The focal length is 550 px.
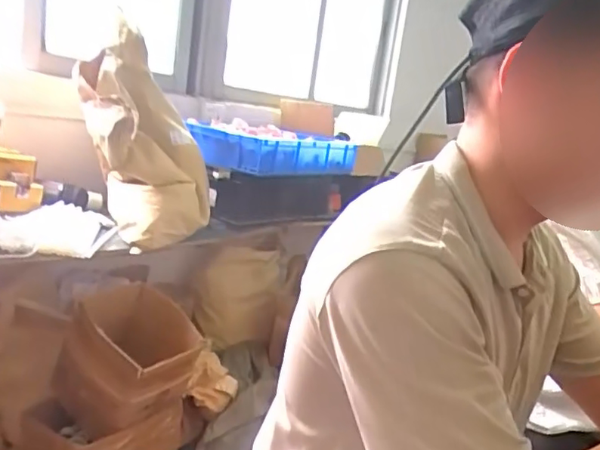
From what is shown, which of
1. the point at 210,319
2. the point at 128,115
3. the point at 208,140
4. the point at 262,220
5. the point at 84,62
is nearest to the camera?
the point at 128,115

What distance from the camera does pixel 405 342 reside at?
0.434 meters

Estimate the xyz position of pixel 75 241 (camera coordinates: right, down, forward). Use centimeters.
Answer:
(-60.8, 4.6, 149.5)

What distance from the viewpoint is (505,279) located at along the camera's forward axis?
1.731 feet

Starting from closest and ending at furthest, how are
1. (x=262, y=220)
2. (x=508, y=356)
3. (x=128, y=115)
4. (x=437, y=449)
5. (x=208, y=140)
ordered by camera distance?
(x=437, y=449), (x=508, y=356), (x=128, y=115), (x=208, y=140), (x=262, y=220)

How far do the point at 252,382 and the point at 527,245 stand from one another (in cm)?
134.5

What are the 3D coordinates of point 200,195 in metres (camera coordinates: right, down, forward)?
(-0.287, -0.086, 1.589)

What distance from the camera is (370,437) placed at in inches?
17.95

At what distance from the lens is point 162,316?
4.716ft

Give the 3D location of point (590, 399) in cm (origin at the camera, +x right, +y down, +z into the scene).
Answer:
(37.4, 22.4, 70.8)

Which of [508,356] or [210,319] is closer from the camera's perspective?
[508,356]

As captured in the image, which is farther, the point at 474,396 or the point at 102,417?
the point at 102,417

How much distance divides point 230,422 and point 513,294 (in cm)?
138.7

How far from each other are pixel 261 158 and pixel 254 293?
2.215ft

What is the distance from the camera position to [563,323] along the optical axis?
69.2 centimetres

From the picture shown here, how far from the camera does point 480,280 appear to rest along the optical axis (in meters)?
0.484

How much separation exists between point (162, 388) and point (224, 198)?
67.5 cm

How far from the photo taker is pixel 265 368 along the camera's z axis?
1895 millimetres

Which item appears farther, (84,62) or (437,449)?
(84,62)

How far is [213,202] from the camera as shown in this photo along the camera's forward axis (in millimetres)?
1776

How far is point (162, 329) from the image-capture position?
140.6cm

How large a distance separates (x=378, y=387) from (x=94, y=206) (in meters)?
1.406

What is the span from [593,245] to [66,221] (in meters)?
1.276
